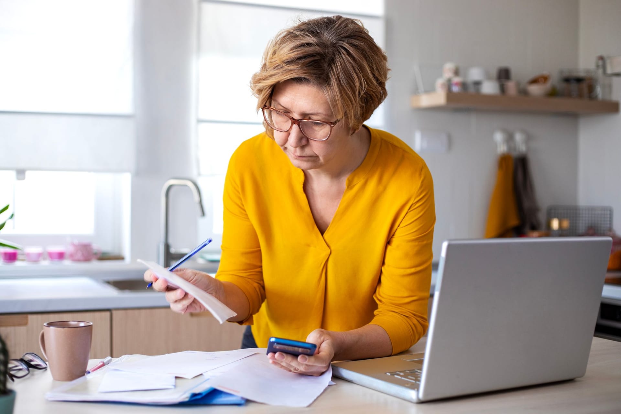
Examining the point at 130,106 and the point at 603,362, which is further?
the point at 130,106

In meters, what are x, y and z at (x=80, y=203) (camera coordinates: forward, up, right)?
(2.92, 0.01, -1.06)

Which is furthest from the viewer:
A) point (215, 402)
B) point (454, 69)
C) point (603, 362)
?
point (454, 69)

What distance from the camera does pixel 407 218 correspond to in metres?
1.46

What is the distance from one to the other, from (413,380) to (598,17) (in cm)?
313

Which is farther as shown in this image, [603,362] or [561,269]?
[603,362]

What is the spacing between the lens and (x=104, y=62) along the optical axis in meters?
2.68

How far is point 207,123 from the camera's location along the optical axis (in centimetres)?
287

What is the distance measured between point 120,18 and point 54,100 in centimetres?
45

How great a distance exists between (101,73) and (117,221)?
0.67 metres

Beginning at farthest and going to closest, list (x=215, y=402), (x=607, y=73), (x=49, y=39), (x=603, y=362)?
(x=49, y=39) > (x=607, y=73) > (x=603, y=362) > (x=215, y=402)

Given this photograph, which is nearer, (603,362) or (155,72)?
(603,362)

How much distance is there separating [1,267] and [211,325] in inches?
36.7

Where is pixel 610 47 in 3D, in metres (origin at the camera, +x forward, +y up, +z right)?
(3.43, 0.86, 1.62)

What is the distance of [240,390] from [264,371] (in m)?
0.13

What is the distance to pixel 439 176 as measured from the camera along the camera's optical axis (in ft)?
10.7

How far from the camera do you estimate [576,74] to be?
11.4 ft

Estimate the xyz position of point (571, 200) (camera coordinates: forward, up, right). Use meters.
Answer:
(3.63, 0.04, 1.49)

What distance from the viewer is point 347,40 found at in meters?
1.33

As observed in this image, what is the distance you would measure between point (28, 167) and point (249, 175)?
4.67 feet

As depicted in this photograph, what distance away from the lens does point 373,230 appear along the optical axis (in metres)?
1.49

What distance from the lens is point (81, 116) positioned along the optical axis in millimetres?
2643

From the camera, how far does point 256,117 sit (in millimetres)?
2932
